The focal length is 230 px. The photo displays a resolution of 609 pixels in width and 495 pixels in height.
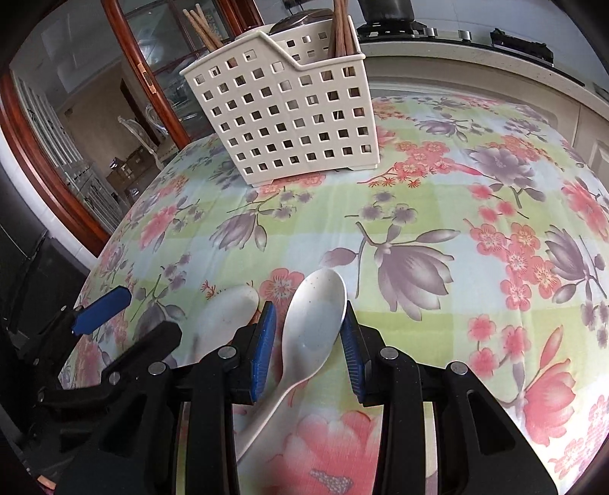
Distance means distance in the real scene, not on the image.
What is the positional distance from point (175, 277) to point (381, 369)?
7.78 inches

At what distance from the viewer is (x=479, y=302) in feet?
0.351

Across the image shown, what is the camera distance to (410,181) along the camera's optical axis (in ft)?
0.601

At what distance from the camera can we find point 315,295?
0.134 m

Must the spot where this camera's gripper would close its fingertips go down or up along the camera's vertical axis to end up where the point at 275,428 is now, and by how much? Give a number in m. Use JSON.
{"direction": "down", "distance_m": 0.059}

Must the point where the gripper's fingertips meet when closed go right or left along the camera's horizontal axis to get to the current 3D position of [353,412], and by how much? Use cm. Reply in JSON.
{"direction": "right", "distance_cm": 2.3}

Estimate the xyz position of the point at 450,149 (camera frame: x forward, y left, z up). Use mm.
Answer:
(196, -152, 108)

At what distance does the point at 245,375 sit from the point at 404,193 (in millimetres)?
172

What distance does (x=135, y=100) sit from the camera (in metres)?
3.148

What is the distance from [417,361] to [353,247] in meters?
0.086

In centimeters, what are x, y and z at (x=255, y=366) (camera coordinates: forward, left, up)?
(7.6, 1.8, -4.1)

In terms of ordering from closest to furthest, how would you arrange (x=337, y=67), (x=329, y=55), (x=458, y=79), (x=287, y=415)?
(x=287, y=415) → (x=337, y=67) → (x=329, y=55) → (x=458, y=79)

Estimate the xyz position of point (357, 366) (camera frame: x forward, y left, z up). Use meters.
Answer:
(0.077, -0.019, -0.042)

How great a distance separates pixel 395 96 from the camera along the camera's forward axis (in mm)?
329

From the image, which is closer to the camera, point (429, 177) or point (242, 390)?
point (242, 390)

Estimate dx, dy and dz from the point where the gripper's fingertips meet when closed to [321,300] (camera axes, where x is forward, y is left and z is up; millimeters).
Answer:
(2, -7, 9)

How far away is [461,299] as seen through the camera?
0.112m

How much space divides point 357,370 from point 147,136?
2.889m

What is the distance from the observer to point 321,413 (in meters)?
0.100

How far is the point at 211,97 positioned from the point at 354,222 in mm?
166

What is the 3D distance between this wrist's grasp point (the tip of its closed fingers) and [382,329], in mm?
42

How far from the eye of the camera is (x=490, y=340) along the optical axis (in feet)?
0.302

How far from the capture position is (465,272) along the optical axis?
0.121m

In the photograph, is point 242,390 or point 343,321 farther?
point 343,321

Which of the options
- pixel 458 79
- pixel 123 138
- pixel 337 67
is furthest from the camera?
pixel 123 138

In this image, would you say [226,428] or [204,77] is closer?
[226,428]

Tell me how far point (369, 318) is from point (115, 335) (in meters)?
0.253
